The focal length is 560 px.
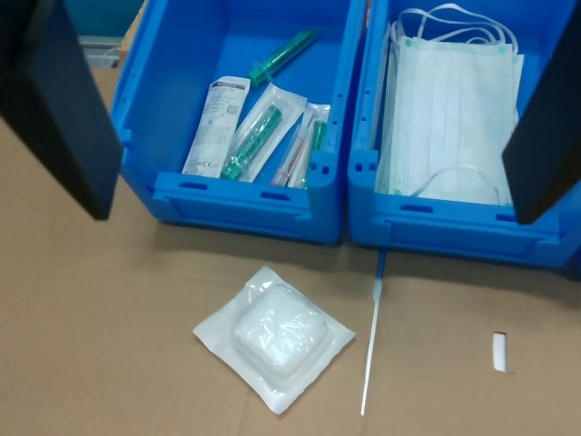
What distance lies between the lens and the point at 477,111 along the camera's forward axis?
452 millimetres

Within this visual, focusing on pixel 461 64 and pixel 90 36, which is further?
pixel 90 36

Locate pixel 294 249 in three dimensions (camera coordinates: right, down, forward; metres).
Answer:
(0.001, 0.025, 0.430)

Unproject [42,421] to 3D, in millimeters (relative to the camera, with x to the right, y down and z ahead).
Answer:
(-162, 133, 366)

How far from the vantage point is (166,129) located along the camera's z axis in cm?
42.0

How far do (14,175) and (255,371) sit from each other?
28.8 cm

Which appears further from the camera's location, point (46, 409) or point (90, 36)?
point (90, 36)

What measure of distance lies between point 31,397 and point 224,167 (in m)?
0.21

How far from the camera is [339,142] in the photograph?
0.34 m

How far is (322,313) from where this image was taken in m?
0.39

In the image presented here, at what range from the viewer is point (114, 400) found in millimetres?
371

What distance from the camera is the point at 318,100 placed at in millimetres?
487

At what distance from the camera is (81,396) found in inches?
14.71

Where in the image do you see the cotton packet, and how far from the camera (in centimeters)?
(273, 337), 35.7 centimeters

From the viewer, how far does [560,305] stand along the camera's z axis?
388mm

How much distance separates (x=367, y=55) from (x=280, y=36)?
0.616 ft

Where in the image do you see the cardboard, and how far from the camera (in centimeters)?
(110, 318), 40.6 centimeters

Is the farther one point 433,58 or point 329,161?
point 433,58

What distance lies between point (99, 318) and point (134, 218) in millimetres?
89
